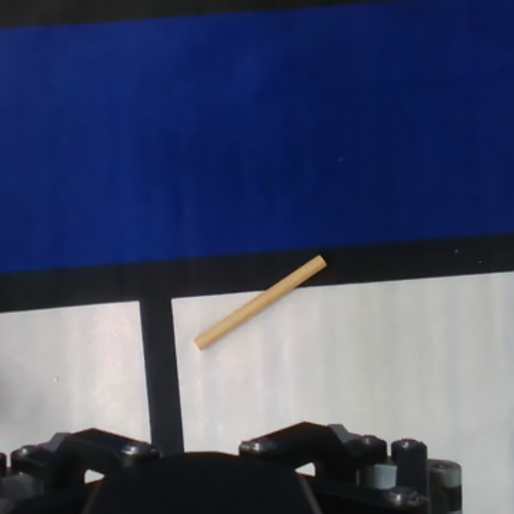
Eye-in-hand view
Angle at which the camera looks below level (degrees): 85
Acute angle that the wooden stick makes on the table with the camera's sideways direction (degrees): 34
